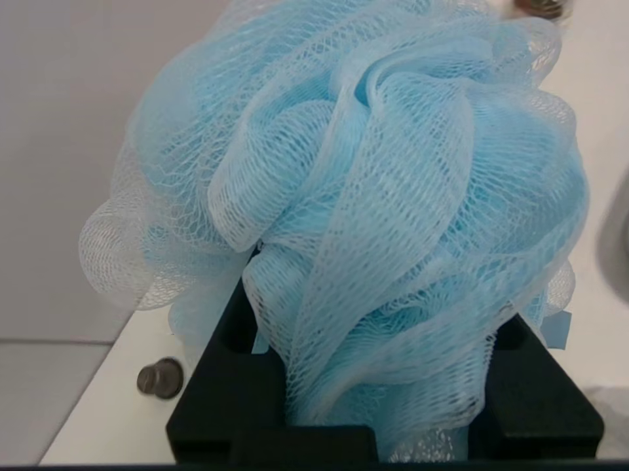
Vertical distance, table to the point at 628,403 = 0.6 in
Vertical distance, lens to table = 13.1 in
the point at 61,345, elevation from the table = 1.3 in
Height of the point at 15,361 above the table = 2.3 in
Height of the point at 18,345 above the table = 2.5 in
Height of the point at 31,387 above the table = 1.4 in
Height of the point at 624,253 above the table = 0.0 in
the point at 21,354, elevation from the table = 2.2 in
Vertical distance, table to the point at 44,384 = 1.1 in
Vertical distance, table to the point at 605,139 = 0.0 in
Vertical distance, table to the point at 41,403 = 0.8 in
